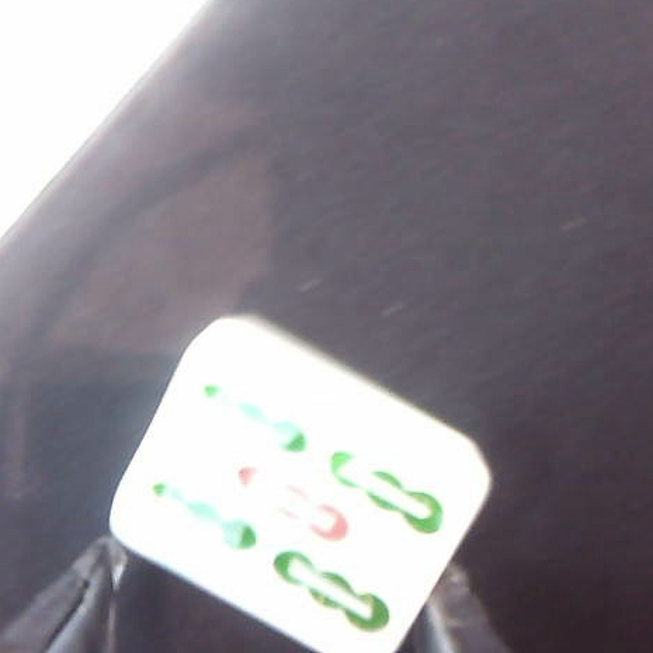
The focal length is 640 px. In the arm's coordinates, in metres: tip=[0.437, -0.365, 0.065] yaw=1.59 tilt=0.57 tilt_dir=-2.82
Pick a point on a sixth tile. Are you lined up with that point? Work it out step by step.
Sixth tile: pixel (299, 482)
Spot straight below the gripper: (261, 572)
Gap right in the picture ≈ 0.007 m
Gap up in the picture ≈ 0.015 m
Picture right, in the arm's axes = (cos(yaw), sin(yaw)) = (cos(1.59), sin(1.59)) = (-0.019, 1.000)
Picture up, in the arm's axes = (-sin(yaw), cos(yaw)) = (-1.000, -0.019)
Move = gap right × picture right + gap up × picture up = 0.007 × (-0.019, 1.000) + 0.015 × (-1.000, -0.019) = (-0.015, 0.007) m
Goal = tip + move = (0.437, -0.365) + (-0.015, 0.007) = (0.422, -0.358) m
Length of the move = √((-0.015)² + 0.007²) = 0.017 m
Lined up (within 0.02 m)? 0.017 < 0.02, so yes
